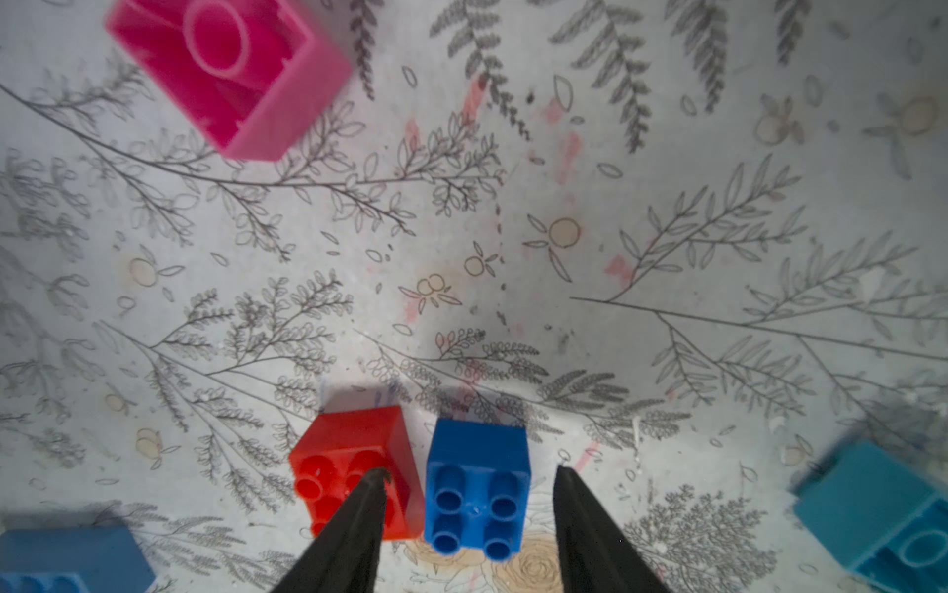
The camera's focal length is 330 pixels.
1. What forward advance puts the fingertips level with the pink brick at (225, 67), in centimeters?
2.1cm.
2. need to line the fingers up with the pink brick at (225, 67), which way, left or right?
Left for the pink brick at (225, 67).
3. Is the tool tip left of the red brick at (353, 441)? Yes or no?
no
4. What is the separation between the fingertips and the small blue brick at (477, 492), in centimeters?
The gap is 0.8cm.
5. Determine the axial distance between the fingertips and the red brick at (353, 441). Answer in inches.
The red brick at (353, 441): 0.4in.
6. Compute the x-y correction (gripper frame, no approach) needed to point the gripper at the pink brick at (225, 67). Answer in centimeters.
You'd move 5.3cm to the left and 9.7cm up.
